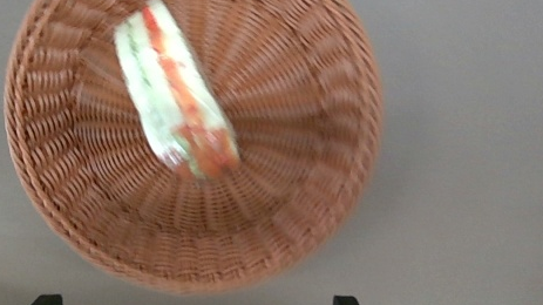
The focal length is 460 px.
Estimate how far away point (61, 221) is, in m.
0.372
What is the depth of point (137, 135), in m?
0.391
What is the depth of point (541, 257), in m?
0.440
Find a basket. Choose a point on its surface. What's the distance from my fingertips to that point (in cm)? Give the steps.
Where the fingertips would meet: pixel (201, 302), depth: about 16.3 cm
Basket: pixel (320, 162), depth: about 39.6 cm
Ahead = object depth - fingertip depth = 39.6 - 16.3 = 23.3 cm
Right of the fingertips: about 8.6 cm
Down from the fingertips: about -4.7 cm
Total distance = sqrt(ahead^2 + right^2 + down^2) = sqrt(23.3^2 + 8.6^2 + (-4.7)^2) = 25.3 cm
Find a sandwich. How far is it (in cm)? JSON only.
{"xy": [176, 92], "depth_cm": 29.7}
